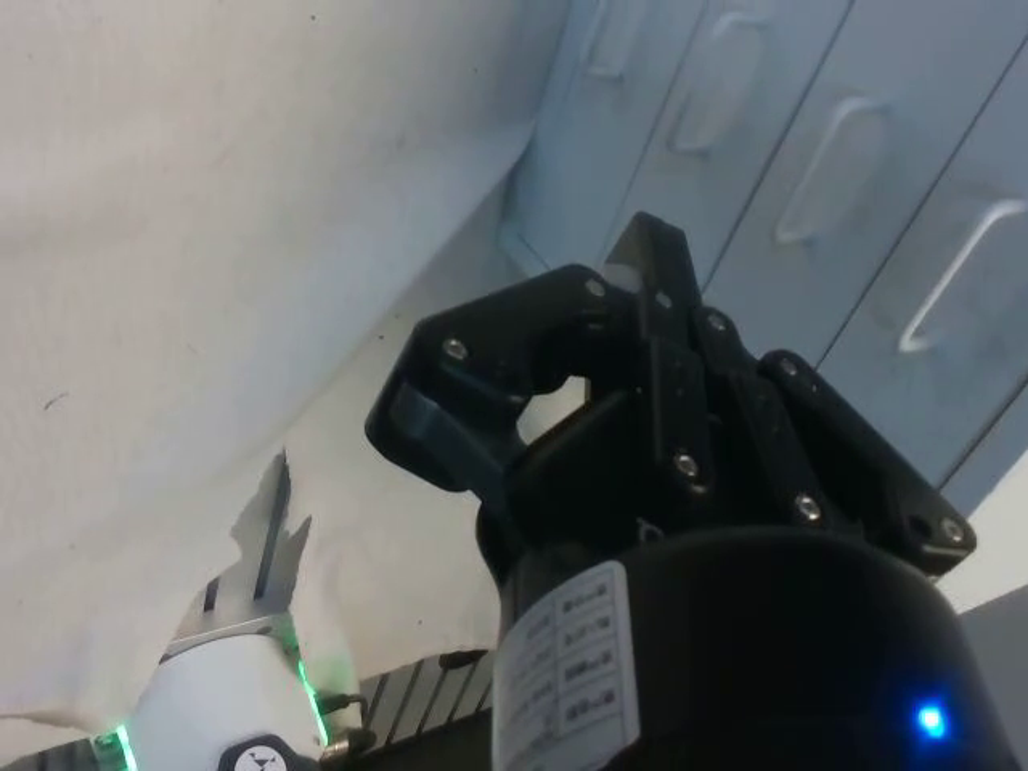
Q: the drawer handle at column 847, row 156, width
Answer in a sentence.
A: It's about 2.5 cm across.
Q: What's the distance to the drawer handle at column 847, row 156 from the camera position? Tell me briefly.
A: 40.5 cm, roughly.
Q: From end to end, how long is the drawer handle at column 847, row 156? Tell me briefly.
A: Estimated 6.3 cm.
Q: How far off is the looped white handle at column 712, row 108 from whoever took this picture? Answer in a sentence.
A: The looped white handle at column 712, row 108 sits about 46.5 cm away.
